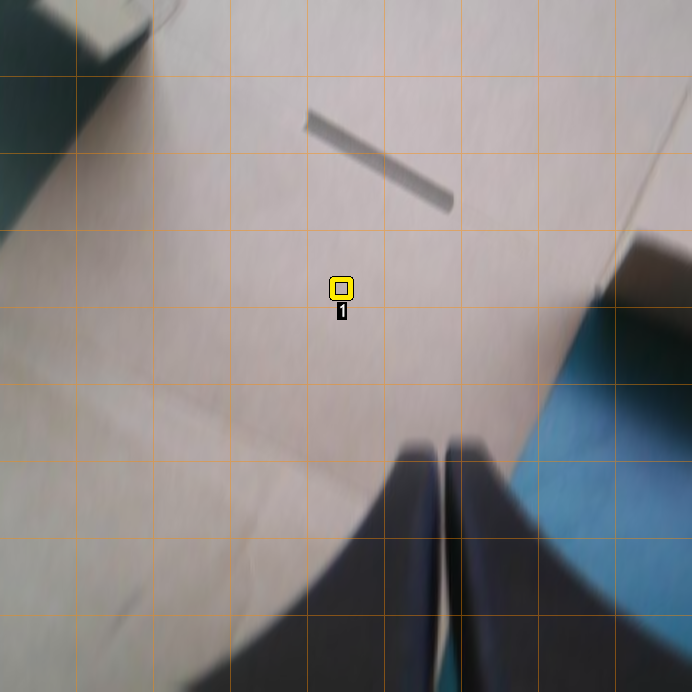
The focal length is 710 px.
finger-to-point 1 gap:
0.150 m.
